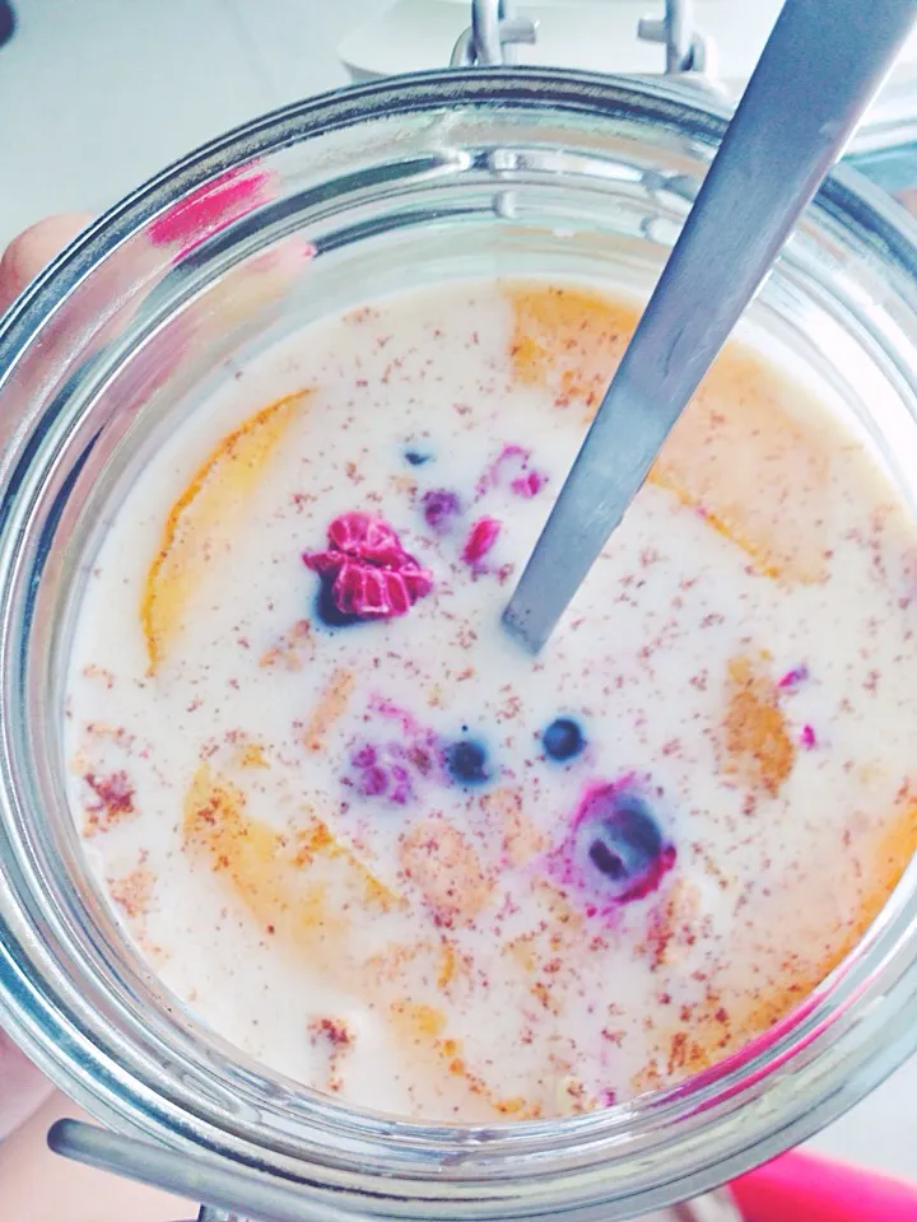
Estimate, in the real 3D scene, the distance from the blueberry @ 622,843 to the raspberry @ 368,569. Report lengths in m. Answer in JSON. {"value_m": 0.044}
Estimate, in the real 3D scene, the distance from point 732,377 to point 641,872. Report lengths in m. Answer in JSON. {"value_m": 0.061}
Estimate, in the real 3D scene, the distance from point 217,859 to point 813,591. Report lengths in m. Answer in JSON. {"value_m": 0.078}
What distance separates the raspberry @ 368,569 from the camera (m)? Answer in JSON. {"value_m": 0.214}
